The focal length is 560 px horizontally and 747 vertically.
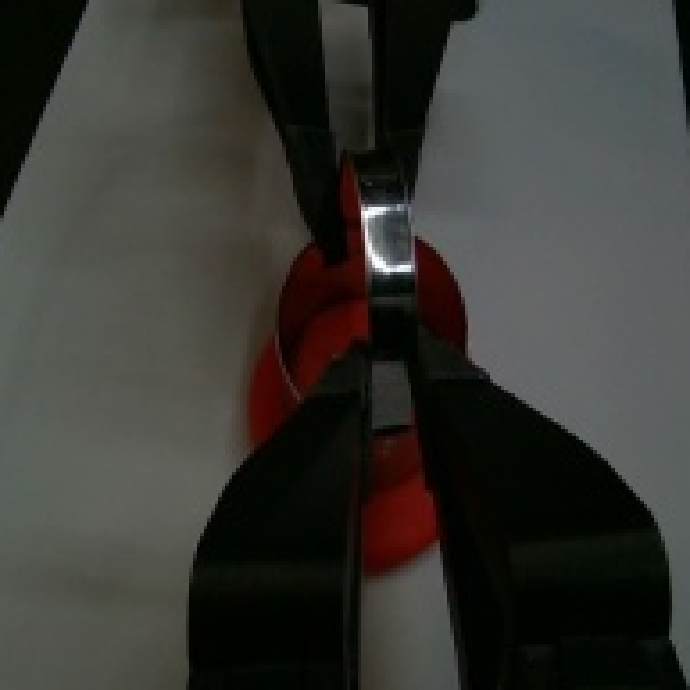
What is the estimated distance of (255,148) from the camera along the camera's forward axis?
8.96 inches

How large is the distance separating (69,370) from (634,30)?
10.46 inches

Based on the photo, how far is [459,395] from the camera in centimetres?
11.6

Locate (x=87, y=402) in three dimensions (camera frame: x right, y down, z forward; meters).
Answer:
(-0.088, 0.015, 0.194)

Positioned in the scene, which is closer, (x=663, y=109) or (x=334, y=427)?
(x=334, y=427)

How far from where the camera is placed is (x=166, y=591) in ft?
0.58

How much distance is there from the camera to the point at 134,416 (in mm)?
193

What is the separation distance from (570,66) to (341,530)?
8.91 inches

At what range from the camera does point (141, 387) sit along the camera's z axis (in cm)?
19.6

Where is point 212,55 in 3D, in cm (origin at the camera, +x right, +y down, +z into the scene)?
(-5.8, -9.5, 24.2)

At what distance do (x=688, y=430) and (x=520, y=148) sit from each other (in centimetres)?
10.4

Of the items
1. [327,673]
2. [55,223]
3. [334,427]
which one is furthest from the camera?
[55,223]

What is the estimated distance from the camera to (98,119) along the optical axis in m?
0.23

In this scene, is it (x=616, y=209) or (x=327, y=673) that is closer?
(x=327, y=673)

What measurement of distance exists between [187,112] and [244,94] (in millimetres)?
24

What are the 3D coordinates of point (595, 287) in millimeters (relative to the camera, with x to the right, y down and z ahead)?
(97, -17, 212)

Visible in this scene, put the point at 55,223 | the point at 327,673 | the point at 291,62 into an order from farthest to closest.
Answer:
the point at 55,223 → the point at 291,62 → the point at 327,673

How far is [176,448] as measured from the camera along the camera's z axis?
19.0cm

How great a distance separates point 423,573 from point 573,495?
0.347ft

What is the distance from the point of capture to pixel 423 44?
0.535ft

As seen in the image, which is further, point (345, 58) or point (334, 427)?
point (345, 58)

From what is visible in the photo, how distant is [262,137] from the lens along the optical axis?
9.03 inches
